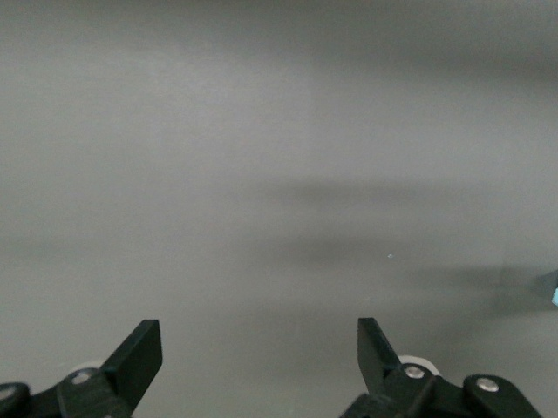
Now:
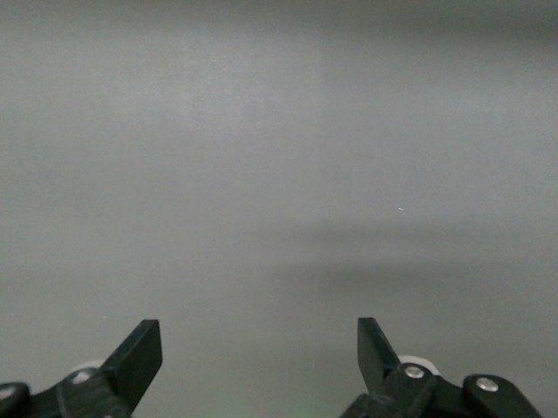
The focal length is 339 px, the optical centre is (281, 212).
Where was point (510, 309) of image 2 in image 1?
[498, 356]
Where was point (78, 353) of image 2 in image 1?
hidden
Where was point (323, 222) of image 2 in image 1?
[308, 268]
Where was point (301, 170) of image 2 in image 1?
[286, 213]
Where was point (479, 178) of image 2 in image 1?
[476, 225]
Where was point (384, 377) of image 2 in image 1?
on the gripper
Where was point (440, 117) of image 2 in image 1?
[440, 161]
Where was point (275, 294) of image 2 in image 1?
[254, 341]
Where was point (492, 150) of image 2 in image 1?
[492, 196]
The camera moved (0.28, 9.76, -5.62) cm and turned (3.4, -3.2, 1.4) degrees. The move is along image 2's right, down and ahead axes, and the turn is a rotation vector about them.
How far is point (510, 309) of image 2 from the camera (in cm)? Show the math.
In image 1: (498, 356)
Lens distortion: small
With the camera's turn undone = (498, 356) rotated by (-3.4, 3.2, -1.4) degrees = (536, 381)
Disparity in y = 381 − 309 = 72 px
Pixels from centre = 381 − 212 = 169 px
Depth = (focal length × move down − pixels from centre × move ahead) ÷ disparity = (339 × 9.76 − 169 × (-5.62)) ÷ 72 = (3308.64 − (-949.78)) ÷ 72 = 4258.42 ÷ 72 = 59.1 cm
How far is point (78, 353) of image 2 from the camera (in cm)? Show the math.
In image 1: hidden, so can't triangulate
Depth ≈ 60.7 cm
